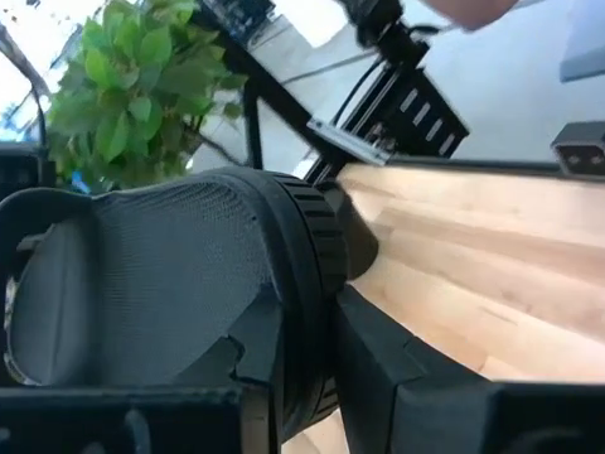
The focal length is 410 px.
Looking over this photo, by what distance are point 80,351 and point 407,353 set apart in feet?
0.48

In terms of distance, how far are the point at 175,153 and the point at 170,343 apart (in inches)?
12.02

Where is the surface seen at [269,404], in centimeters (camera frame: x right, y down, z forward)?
(-0.5, 2.8, 6.3)

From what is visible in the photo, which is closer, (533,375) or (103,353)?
(103,353)

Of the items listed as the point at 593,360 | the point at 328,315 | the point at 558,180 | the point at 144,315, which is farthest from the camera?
the point at 558,180

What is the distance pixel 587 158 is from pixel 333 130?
37.6 cm

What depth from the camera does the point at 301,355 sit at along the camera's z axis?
0.297ft

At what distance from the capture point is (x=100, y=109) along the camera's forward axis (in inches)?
14.93

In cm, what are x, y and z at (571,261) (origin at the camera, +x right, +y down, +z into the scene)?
(26.7, 3.5, 42.9)

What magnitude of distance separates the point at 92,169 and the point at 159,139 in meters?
0.08

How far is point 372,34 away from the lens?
689 millimetres

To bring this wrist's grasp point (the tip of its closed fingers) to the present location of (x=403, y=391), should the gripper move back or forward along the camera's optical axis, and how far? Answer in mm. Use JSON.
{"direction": "back", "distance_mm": 51}

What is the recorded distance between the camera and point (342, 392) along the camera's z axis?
0.290 ft

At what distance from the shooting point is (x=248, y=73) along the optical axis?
600mm

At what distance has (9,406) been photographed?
33mm

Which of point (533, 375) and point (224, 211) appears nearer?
point (224, 211)

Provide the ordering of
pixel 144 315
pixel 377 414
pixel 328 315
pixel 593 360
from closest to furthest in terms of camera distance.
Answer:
pixel 377 414, pixel 328 315, pixel 144 315, pixel 593 360

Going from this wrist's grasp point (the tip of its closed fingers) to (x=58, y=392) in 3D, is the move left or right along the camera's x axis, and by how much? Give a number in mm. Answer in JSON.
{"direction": "left", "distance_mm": 22}

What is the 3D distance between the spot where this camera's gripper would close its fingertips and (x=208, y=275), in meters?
0.03

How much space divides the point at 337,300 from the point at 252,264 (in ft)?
0.10

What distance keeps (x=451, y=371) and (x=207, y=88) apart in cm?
39.8

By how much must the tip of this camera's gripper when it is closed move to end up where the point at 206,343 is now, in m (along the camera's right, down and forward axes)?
(-0.030, 0.016, 0.013)

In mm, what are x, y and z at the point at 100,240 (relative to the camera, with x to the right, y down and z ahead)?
(-84, 6, 162)

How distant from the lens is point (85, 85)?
37.3 cm

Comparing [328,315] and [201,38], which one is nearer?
[328,315]

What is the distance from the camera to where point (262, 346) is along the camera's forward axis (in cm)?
7.0

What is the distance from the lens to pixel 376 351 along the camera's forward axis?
7.0cm
